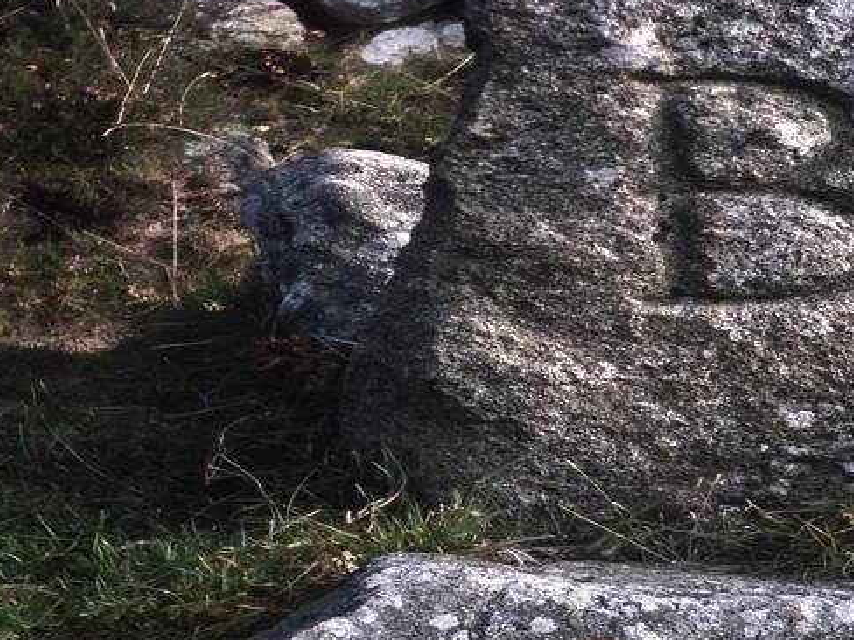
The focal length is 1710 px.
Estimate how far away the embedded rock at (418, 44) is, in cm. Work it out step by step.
Opposite edges: (357, 51), (466, 39)
Actual size: about 37.2 cm
Apparent size = sqrt((466 - 357)^2 + (51 - 39)^2) = 110 px
Depth = focal length * actual size / apparent size = 1710 * 37.2 / 110 = 578.3 cm
